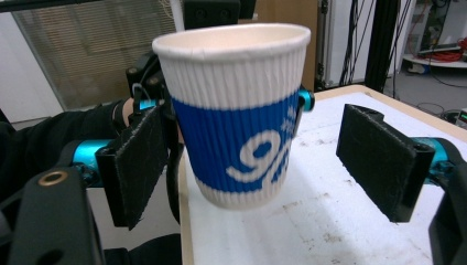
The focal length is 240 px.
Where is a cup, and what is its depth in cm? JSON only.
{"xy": [232, 65], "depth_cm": 8.7}
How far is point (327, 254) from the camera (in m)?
0.288
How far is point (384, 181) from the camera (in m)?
0.080
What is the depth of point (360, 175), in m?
0.094
